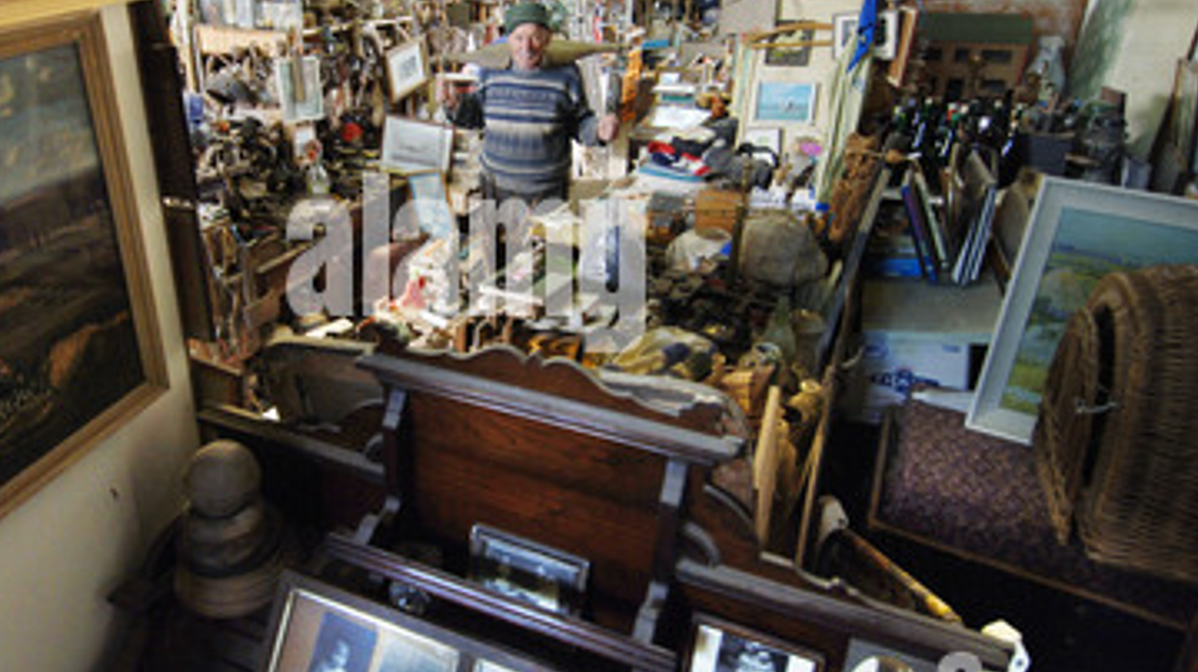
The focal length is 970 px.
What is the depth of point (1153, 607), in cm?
267.1
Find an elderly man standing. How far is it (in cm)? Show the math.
Pixel: (530, 114)
Opposite edges: (530, 4), (530, 204)
Span in the image = 204 - 4 = 200 px
Real span ≈ 88.0 cm
Distance from the camera = focal length × real span / span in the image = 970 × 88.0 / 200 = 426.8 cm
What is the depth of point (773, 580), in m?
1.96
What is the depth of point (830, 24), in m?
4.75
